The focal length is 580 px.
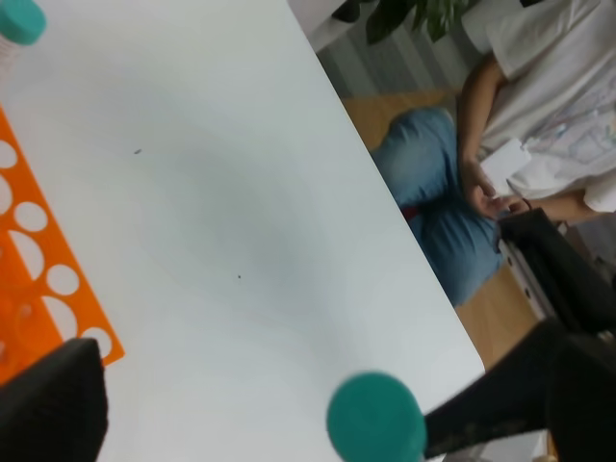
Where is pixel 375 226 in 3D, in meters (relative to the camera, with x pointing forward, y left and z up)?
(0.640, -0.069, 0.008)

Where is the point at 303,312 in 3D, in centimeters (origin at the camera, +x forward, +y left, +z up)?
(49.9, 0.8, -6.7)

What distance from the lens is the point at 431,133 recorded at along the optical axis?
1081mm

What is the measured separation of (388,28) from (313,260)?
1180 millimetres

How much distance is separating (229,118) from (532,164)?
29.28 inches

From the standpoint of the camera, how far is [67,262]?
1.026 ft

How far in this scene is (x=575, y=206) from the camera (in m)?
1.134

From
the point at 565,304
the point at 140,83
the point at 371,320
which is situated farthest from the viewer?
the point at 371,320

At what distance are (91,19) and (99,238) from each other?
18.7 cm

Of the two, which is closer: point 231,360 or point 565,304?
point 565,304

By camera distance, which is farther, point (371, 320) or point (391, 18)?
point (391, 18)

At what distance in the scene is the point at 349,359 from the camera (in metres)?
0.517

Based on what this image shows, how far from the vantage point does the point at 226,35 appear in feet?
1.905

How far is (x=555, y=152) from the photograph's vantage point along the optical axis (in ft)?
3.497

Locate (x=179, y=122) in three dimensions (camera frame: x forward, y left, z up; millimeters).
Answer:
(482, 110, 92)

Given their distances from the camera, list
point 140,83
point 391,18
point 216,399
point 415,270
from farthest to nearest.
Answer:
point 391,18 > point 415,270 > point 140,83 > point 216,399

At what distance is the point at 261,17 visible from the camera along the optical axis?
642 mm

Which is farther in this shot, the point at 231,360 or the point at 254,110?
the point at 254,110

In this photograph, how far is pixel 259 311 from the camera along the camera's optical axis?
18.16 inches

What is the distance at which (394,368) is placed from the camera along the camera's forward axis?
55.9cm

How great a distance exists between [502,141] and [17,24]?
98.8 centimetres

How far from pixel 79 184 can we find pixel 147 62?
0.145 metres

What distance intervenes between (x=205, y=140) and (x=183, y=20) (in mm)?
127
